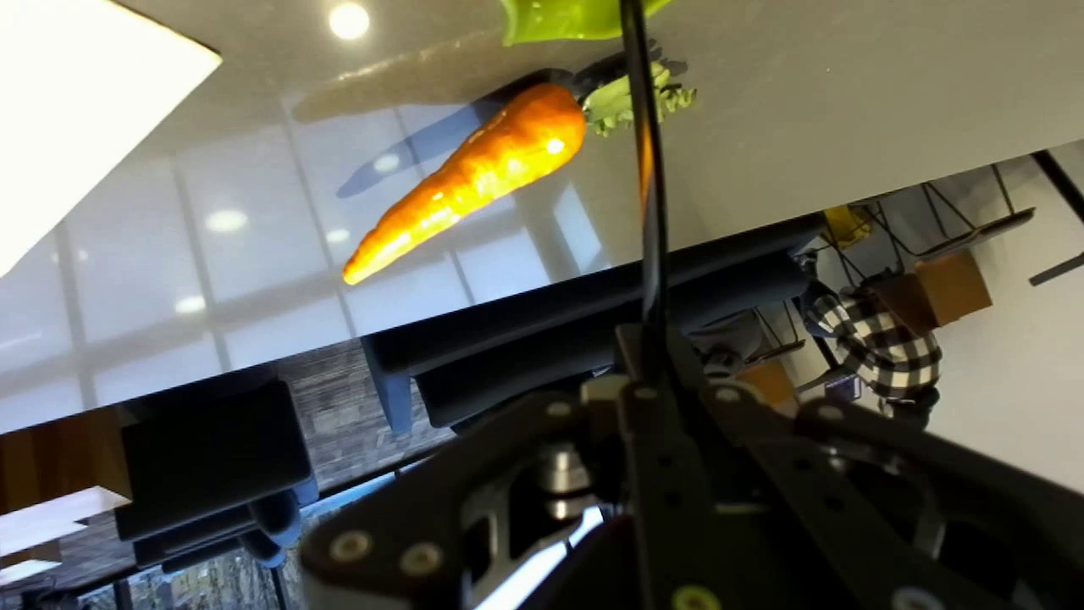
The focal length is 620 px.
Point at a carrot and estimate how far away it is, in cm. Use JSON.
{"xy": [528, 141], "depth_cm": 28.8}
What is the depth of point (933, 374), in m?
3.361
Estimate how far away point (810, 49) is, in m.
0.385
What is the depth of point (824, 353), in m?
4.276
